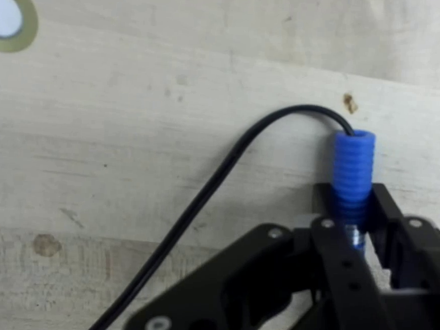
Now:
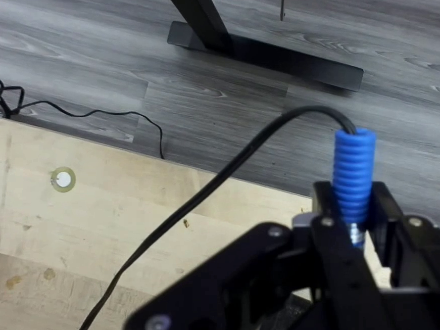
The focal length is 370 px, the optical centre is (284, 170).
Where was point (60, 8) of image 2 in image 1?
out of view
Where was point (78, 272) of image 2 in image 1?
[112, 233]
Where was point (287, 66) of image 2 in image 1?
out of view
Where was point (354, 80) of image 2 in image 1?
out of view
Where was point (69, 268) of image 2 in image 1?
[90, 229]
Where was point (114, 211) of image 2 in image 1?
[166, 92]
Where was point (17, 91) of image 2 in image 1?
out of view
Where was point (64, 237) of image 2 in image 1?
[54, 165]
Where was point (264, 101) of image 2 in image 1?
out of view
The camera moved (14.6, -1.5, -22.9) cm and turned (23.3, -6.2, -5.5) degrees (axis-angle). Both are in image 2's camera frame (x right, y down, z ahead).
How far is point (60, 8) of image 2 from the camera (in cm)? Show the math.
Match in image 1: out of view, so can't triangulate
Depth ≈ 134.9 cm
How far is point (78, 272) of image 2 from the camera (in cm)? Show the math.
Match in image 1: (112, 233)
Lens distortion: small
Without the rotation = (112, 233) rotated by (-23.3, 6.2, 5.5) degrees = (123, 383)
Parallax in y = 383 - 272 = 111 px
Pixels from centre = 383 - 170 = 213 px
Depth = (focal length · move down - pixels from centre · move ahead) / parallax = (370 · (-1.5) - 213 · (-22.9)) / 111 = (-555 - (-4877.7)) / 111 = 4322.7 / 111 = 38.9 cm
